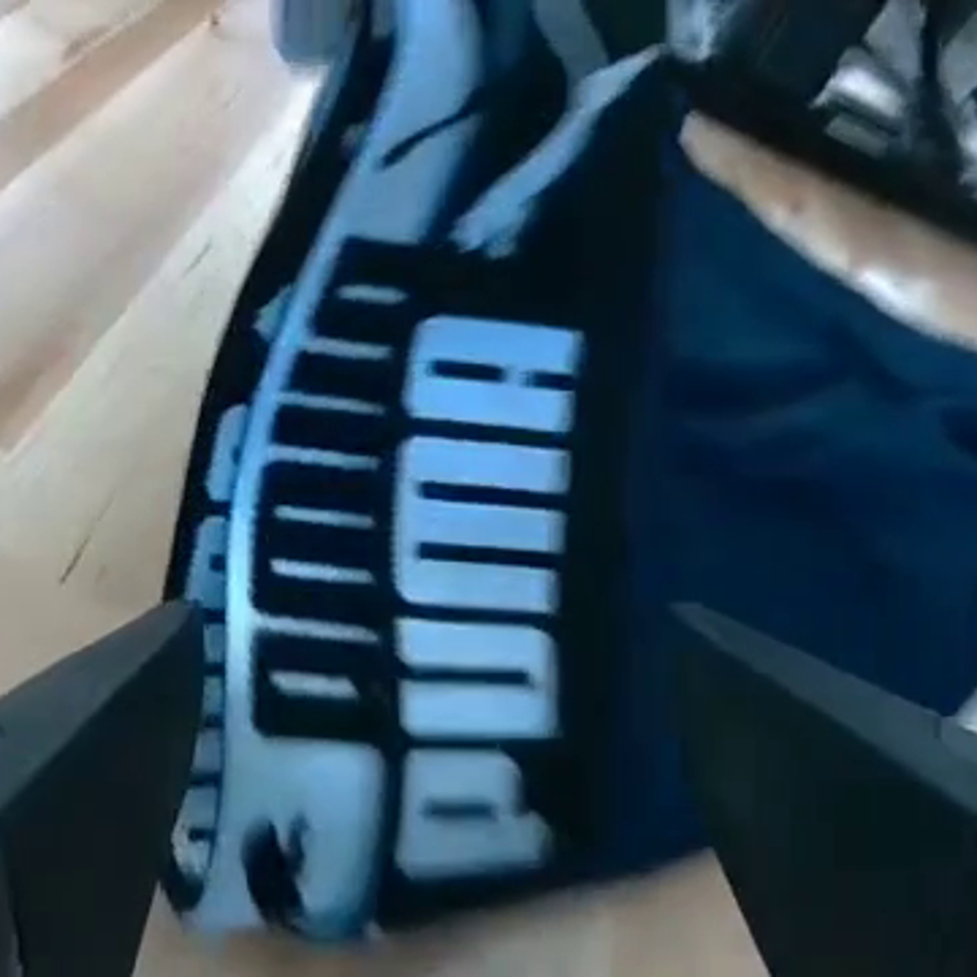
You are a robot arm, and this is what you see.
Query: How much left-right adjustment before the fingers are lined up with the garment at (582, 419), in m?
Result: Something like 0.02 m to the right.
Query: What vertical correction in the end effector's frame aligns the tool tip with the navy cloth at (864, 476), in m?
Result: It's 0.02 m down in the gripper's frame.
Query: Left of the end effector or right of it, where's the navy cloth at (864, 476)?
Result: Should be right.
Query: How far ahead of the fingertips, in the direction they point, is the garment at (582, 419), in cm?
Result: 2 cm or so.
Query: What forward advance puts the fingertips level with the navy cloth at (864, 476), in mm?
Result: Roughly 131 mm ahead of the tips.
